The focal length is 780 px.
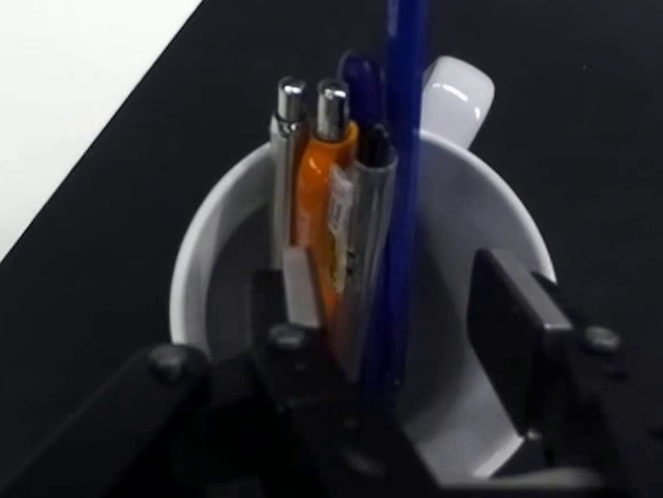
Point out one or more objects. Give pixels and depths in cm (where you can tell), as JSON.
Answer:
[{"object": "blue pencil", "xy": [408, 57], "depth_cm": 16.1}, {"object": "mug", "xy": [465, 199]}]

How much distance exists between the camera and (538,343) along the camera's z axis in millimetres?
130

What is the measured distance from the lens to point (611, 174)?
0.299 metres

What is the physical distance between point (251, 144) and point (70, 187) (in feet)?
0.219

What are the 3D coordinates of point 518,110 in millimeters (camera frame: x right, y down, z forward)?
(69, -52, 298)

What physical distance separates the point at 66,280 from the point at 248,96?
0.306 ft

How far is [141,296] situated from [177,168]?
4.8cm

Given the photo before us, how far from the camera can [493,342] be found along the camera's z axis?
15.3cm

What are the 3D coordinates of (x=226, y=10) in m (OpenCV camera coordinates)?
(-0.040, -0.090, 0.286)

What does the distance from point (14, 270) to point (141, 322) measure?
0.048m

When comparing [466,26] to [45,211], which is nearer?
[45,211]

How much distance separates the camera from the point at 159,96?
0.277 meters

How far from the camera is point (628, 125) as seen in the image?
0.995 feet

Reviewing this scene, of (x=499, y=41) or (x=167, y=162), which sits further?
(x=499, y=41)

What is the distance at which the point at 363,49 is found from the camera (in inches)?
11.48

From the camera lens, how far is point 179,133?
27.6cm

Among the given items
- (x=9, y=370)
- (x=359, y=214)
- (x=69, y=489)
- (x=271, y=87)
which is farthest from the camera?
(x=271, y=87)

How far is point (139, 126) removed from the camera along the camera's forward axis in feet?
0.901
